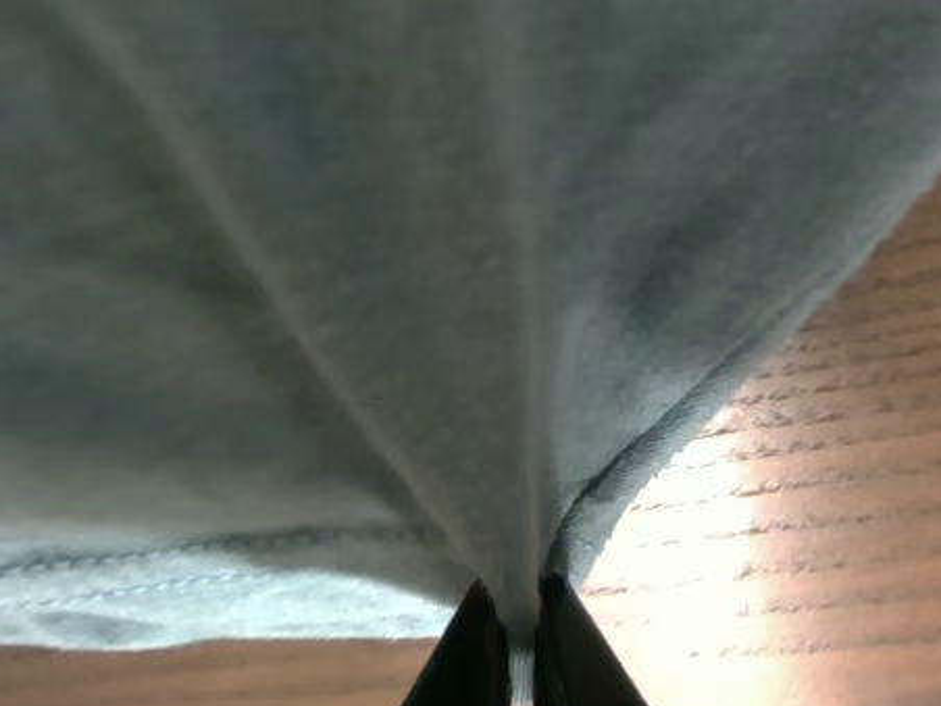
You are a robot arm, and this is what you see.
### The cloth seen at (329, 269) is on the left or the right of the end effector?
left

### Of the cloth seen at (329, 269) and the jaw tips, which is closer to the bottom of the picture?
the jaw tips

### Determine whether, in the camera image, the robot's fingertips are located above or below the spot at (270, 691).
above

